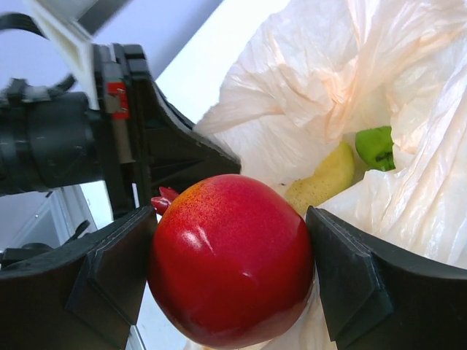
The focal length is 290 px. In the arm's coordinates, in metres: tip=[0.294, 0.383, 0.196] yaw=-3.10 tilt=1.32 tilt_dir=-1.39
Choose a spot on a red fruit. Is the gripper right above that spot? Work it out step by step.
Red fruit: at (230, 251)
Where the gripper would land: (226, 210)
Gap right in the picture ≈ 0.021 m
Gap up in the picture ≈ -0.028 m
Picture right, in the arm's axes = (cos(yaw), sin(yaw)) = (cos(-3.10), sin(-3.10)) = (-0.999, -0.042)
Picture up, in the arm's axes = (-sin(yaw), cos(yaw)) = (0.042, -0.999)
Move = gap right · picture right + gap up · picture up = 0.021 · (-0.999, -0.042) + (-0.028) · (0.042, -0.999) = (-0.022, 0.027) m
Target = tip + move = (0.294, 0.383) + (-0.022, 0.027) = (0.272, 0.410) m
Distance to move = √((-0.022)² + 0.027²) = 0.035 m
Lined up (within 0.02 m)? 0.035 ≥ 0.02, so no
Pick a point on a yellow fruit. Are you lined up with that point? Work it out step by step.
Yellow fruit: at (329, 175)
Where the gripper would land: (226, 210)
Gap right in the picture ≈ 0.035 m
Gap up in the picture ≈ 0.066 m
Picture right, in the arm's axes = (cos(yaw), sin(yaw)) = (cos(-3.10), sin(-3.10)) = (-0.999, -0.042)
Picture up, in the arm's axes = (-sin(yaw), cos(yaw)) = (0.042, -0.999)
Move = gap right · picture right + gap up · picture up = 0.035 · (-0.999, -0.042) + 0.066 · (0.042, -0.999) = (-0.032, -0.067) m
Target = tip + move = (0.294, 0.383) + (-0.032, -0.067) = (0.262, 0.316) m
Distance to move = √((-0.032)² + (-0.067)²) = 0.074 m
Lined up (within 0.02 m)? 0.074 ≥ 0.02, so no
